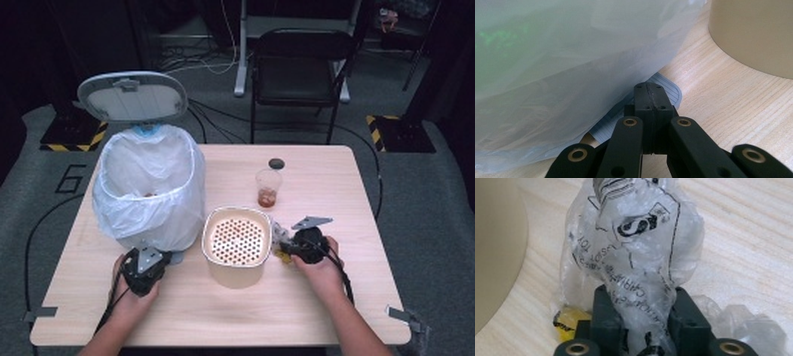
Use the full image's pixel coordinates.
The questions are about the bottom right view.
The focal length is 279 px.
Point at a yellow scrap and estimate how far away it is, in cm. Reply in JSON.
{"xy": [567, 324], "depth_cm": 9.7}
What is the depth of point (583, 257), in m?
0.088
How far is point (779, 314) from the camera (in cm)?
11.3
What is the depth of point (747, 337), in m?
0.100
